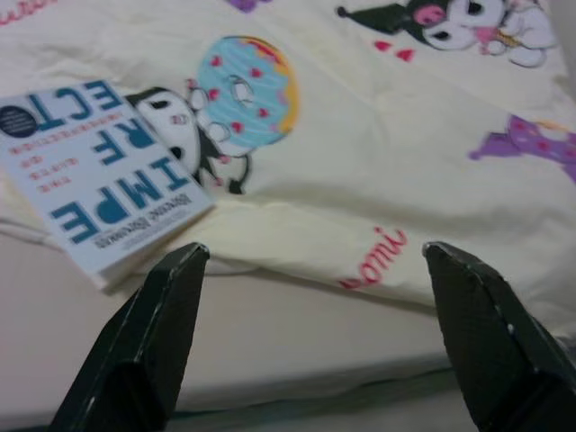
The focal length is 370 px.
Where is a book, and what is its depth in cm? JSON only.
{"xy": [109, 189], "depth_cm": 35.1}
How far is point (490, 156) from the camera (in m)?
0.366
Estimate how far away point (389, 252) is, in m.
0.356
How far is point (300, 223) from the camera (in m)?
0.368
